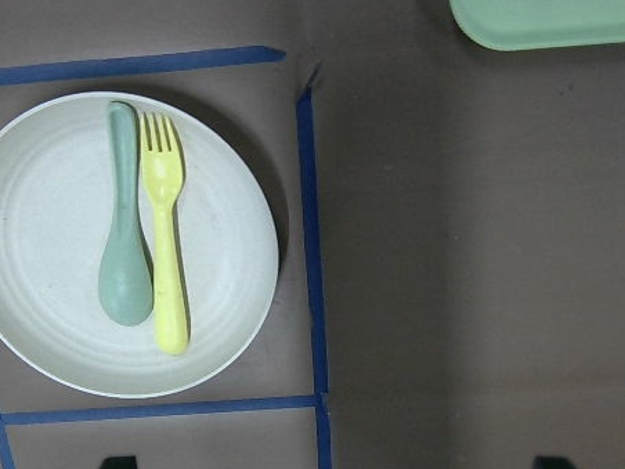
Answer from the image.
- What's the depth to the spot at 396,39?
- around 38.5 centimeters
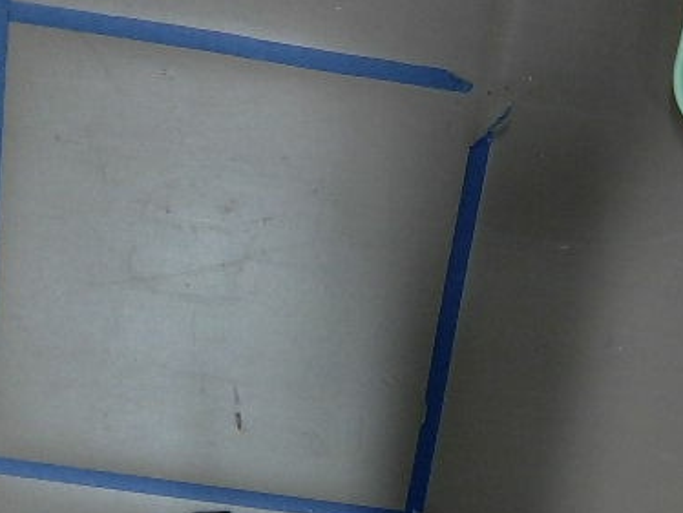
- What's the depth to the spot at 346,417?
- around 45.9 centimeters
